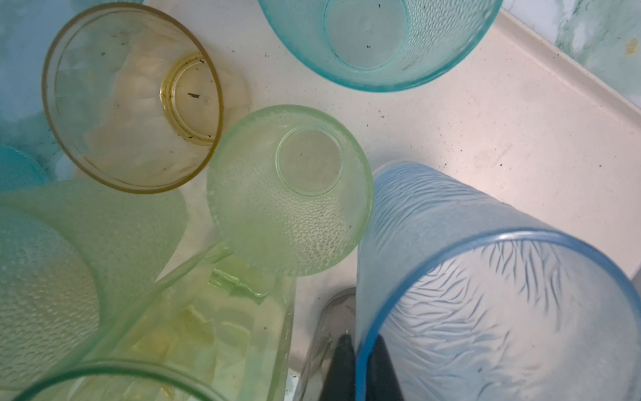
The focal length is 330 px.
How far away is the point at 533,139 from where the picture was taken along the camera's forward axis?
0.668ft

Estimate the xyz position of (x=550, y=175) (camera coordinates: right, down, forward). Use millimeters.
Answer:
(161, -16, 209)

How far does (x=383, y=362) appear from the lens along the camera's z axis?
81 mm

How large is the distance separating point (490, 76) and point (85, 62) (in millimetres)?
217

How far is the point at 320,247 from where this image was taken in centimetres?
15.6

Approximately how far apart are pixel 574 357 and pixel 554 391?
13mm

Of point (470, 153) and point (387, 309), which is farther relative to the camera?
point (470, 153)

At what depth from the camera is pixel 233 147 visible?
14.7 cm

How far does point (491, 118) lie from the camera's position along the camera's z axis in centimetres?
20.2

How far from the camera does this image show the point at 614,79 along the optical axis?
0.19 meters

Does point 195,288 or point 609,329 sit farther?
point 195,288

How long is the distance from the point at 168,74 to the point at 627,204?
12.61 inches

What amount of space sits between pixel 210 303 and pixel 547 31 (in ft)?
0.79

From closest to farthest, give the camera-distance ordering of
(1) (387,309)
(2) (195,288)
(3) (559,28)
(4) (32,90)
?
1. (1) (387,309)
2. (2) (195,288)
3. (3) (559,28)
4. (4) (32,90)

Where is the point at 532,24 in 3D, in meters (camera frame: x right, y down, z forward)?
(0.138, -0.107, 0.186)

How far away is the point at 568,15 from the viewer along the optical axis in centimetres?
18.3

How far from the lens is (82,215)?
0.493 feet

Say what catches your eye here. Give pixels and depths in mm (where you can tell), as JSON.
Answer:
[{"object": "blue tumbler", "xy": [502, 323]}, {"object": "small dimpled green tumbler", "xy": [291, 189]}, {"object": "tray", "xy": [528, 147], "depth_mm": 205}, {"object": "smooth amber tumbler", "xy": [133, 96], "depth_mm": 188}]
